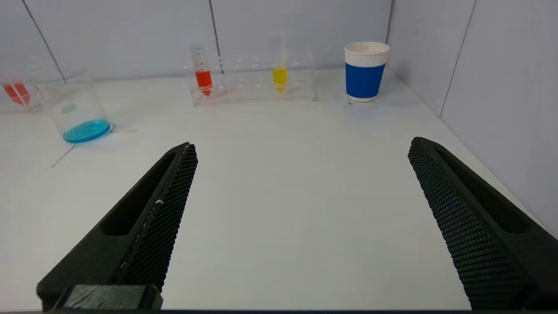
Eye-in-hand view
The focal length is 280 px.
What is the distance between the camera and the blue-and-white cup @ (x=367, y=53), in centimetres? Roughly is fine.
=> roughly 47 cm
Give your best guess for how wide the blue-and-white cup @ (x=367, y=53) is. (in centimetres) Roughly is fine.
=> roughly 6 cm
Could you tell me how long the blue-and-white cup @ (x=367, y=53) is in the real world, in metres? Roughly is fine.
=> roughly 0.11 m
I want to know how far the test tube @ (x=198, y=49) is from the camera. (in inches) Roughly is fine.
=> roughly 20 in
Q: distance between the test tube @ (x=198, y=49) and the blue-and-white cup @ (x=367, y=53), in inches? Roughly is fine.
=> roughly 12 in
